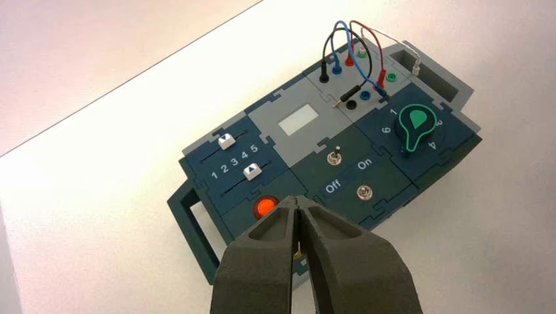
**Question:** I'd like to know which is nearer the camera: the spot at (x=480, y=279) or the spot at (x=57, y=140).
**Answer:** The spot at (x=480, y=279)

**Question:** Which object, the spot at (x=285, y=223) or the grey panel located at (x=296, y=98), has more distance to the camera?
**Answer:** The grey panel located at (x=296, y=98)

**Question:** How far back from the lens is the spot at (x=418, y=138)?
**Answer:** ~31.6 centimeters

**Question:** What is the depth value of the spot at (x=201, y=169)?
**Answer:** ~36.3 centimeters

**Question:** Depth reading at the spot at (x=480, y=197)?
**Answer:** ~38.4 centimeters

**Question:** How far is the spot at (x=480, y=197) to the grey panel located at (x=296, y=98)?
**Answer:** ~28.5 centimeters

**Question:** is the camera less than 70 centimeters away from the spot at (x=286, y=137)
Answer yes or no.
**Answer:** Yes

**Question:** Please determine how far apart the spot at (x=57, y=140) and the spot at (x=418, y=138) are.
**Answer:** ~61.7 centimeters

